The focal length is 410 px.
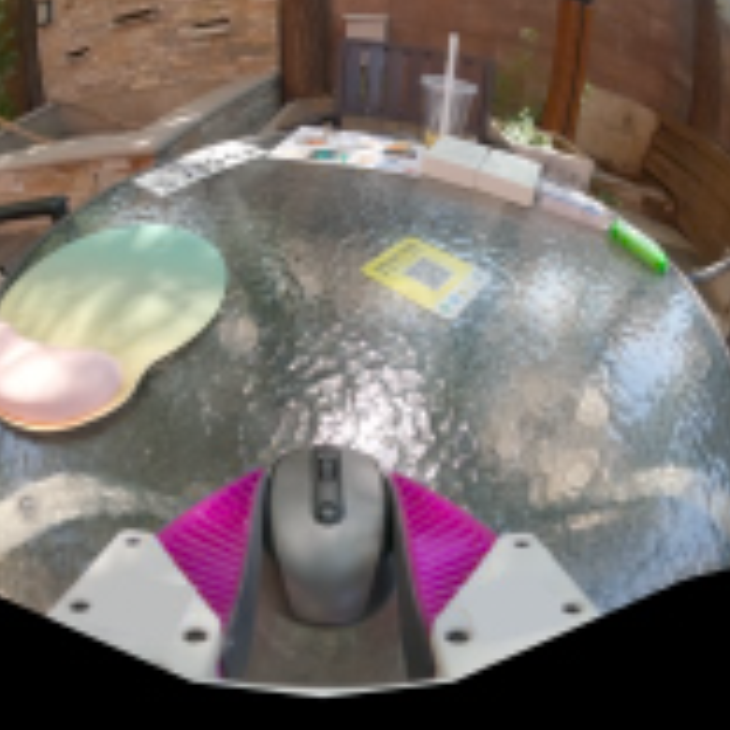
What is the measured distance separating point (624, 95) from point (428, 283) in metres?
3.749

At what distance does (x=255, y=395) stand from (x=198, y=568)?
0.163 metres

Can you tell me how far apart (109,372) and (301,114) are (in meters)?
2.577

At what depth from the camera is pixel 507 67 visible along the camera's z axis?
2518mm

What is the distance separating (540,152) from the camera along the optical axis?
55.71 inches

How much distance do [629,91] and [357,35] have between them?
8.014 ft

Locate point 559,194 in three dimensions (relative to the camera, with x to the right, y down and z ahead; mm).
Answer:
(261, -214, 459)

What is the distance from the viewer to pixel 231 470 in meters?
0.207

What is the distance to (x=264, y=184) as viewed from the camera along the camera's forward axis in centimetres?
43.7

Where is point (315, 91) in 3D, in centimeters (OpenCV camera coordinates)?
(-34.3, -214.7, 269.5)

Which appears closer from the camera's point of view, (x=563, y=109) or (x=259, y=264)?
(x=259, y=264)

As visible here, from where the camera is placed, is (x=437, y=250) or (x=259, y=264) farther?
(x=437, y=250)

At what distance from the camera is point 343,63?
98.2 cm

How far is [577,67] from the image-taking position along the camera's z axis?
150.1 cm

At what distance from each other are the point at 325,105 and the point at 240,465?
2902 mm

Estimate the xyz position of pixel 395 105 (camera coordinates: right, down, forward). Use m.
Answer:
(0.111, -0.783, 1.067)

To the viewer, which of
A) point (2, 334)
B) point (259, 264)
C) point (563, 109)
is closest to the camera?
point (2, 334)

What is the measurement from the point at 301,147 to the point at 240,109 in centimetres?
202.3

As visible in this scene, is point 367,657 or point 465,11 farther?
point 465,11

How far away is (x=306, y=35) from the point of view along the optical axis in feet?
7.303

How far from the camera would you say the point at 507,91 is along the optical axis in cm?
267.6

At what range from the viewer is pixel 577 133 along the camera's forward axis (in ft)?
8.805

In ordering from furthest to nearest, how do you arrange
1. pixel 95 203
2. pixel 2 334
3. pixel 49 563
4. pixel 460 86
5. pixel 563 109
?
1. pixel 563 109
2. pixel 460 86
3. pixel 95 203
4. pixel 2 334
5. pixel 49 563
